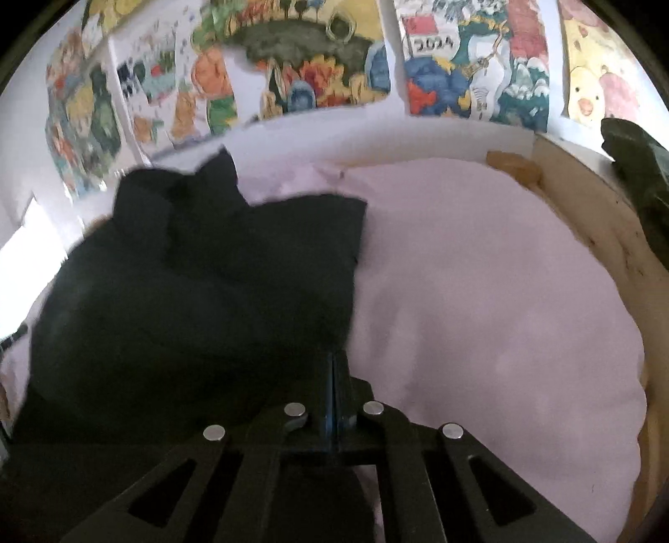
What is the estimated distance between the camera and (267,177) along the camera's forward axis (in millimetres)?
350

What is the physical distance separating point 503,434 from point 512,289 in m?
0.084

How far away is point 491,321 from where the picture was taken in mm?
122

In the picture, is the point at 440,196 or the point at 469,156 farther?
the point at 469,156

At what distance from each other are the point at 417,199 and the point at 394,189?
3.9 centimetres

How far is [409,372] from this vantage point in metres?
0.133

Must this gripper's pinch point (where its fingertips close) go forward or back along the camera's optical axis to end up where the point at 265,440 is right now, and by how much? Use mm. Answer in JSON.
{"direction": "back", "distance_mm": 68}

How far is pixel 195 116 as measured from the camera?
34.1cm

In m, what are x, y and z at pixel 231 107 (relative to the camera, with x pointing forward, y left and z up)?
(0.334, 0.170, 0.314)

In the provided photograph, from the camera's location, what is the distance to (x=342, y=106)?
12.71 inches

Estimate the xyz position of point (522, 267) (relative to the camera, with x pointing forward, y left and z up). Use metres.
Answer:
(0.131, -0.123, 0.015)

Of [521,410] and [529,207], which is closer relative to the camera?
[521,410]

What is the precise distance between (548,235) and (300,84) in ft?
1.262

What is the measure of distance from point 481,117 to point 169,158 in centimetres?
58.2

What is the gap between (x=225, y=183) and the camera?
26.3 cm

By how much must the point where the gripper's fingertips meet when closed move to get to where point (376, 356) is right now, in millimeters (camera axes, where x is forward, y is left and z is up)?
(19, -26, -2)

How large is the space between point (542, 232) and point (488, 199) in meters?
0.064

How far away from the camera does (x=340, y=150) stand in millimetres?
377

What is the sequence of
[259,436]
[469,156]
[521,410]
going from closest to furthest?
1. [259,436]
2. [521,410]
3. [469,156]

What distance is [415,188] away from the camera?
0.244 m

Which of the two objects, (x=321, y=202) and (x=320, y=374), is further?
(x=321, y=202)

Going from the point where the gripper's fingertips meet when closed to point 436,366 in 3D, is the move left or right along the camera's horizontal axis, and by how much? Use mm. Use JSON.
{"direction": "right", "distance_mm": 56}

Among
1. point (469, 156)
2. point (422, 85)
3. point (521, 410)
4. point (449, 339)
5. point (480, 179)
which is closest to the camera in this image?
point (521, 410)

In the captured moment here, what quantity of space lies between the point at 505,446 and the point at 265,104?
0.490 m

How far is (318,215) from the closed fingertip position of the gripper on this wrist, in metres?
0.120

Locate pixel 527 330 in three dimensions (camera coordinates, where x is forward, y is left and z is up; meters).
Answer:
(0.108, -0.106, -0.021)

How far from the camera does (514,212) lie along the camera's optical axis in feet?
0.535
